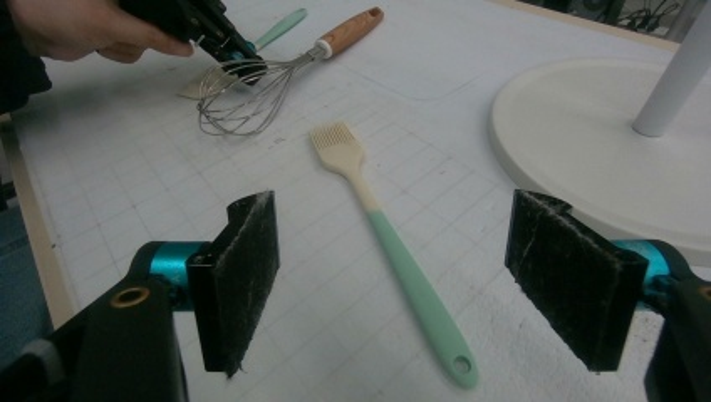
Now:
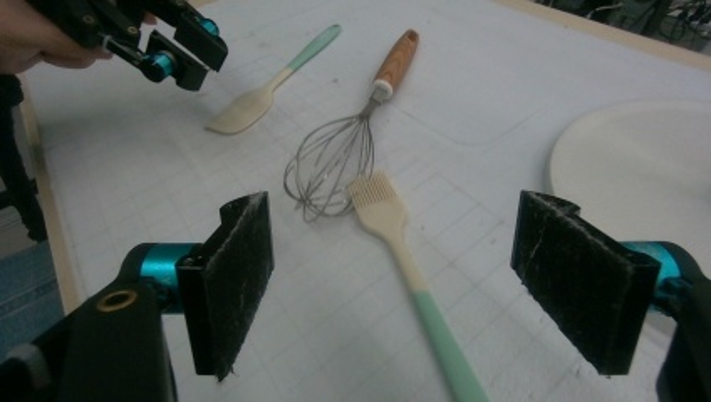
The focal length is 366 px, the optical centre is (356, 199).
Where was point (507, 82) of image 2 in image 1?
[458, 51]
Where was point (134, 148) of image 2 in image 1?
[106, 113]
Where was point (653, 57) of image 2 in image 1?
[585, 30]
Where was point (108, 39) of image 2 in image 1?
moved
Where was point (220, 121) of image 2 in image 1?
[190, 88]
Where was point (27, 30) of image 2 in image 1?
moved
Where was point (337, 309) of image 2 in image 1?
[299, 231]
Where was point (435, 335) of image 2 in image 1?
[387, 245]
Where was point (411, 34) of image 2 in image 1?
[374, 10]
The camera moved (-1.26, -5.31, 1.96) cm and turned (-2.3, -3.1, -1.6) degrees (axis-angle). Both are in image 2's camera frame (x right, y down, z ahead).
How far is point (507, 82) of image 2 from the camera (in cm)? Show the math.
Match in image 1: (458, 51)
Lens distortion: small
Corrected for the turn = (458, 51) rotated by (2.3, 3.1, 1.6) degrees = (486, 34)
Parallax in y = 34 − 82 = -48 px
Pixels from centre = 34 − 199 = -165 px
Depth = (focal length × move down − pixels from centre × move ahead) ÷ parallax = (366 × (-5.31) − (-165) × 1.96) ÷ (-48) = (-1943.46 − (-323.4)) ÷ (-48) = -1620.06 ÷ (-48) = 33.8 cm
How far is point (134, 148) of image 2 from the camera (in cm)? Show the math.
Match in image 1: (106, 113)
Lens distortion: small
Corrected for the turn = (106, 113) rotated by (2.3, 3.1, 1.6) degrees = (134, 94)
Parallax in y = 94 − 148 = -54 px
Pixels from centre = 94 − 199 = -105 px
Depth = (focal length × move down − pixels from centre × move ahead) ÷ parallax = (366 × (-5.31) − (-105) × 1.96) ÷ (-54) = (-1943.46 − (-205.8)) ÷ (-54) = -1737.66 ÷ (-54) = 32.2 cm
